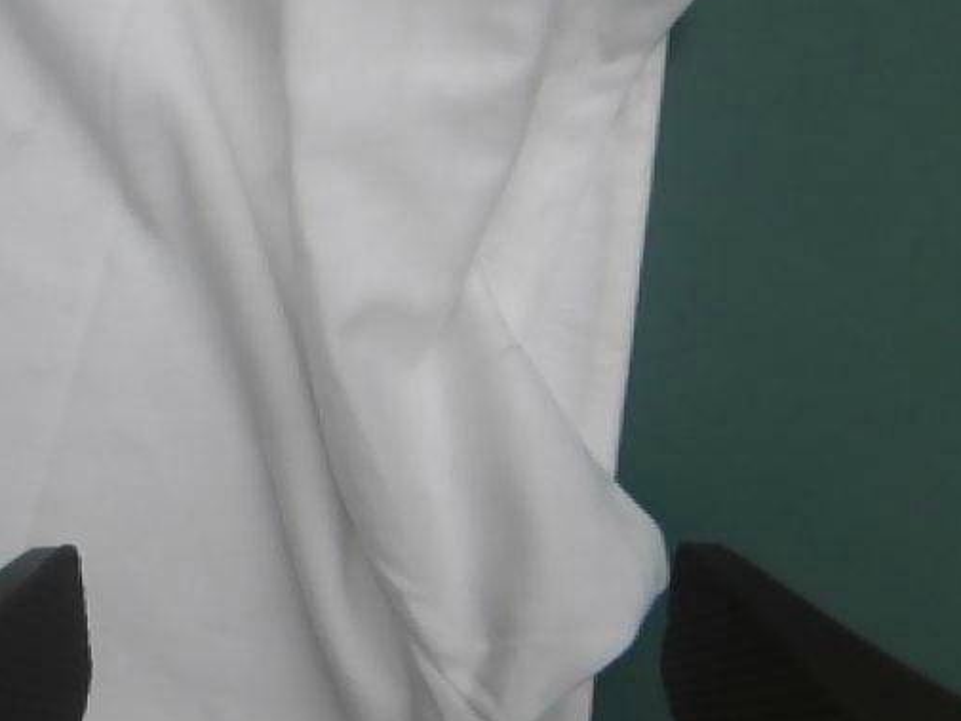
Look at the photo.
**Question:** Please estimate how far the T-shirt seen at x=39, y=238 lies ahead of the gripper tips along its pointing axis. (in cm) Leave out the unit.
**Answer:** 15

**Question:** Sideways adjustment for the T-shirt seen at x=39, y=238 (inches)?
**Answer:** 4 left

